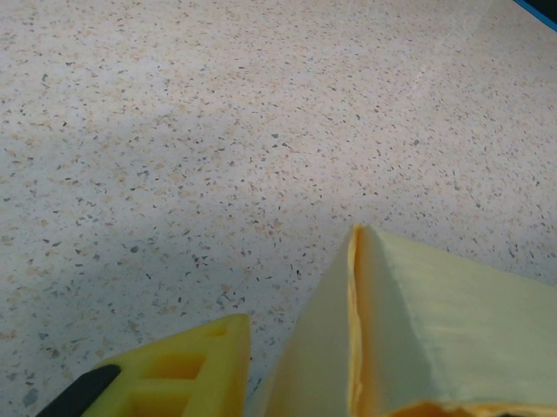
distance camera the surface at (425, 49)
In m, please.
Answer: 0.340 meters.
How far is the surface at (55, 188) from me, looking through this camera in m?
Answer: 0.160 meters.
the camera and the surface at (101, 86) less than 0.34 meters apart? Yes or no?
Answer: Yes.
